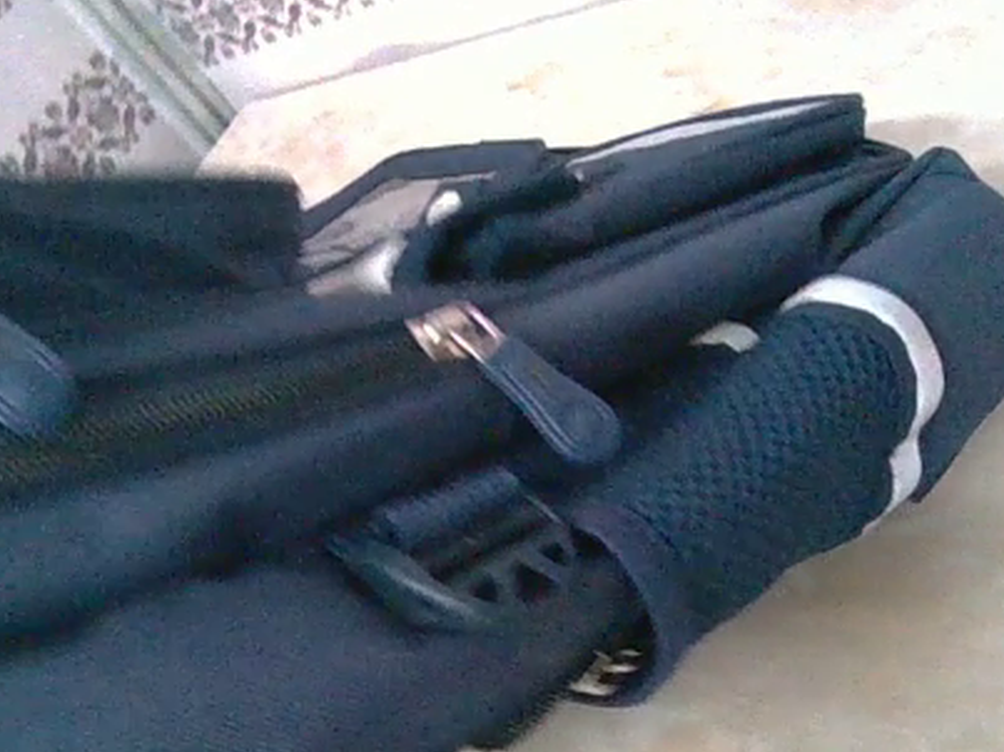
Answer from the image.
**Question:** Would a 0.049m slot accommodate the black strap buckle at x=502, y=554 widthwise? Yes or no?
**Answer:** yes

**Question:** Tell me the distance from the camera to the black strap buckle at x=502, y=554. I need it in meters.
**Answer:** 0.170m

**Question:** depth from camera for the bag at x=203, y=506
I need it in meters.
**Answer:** 0.161m

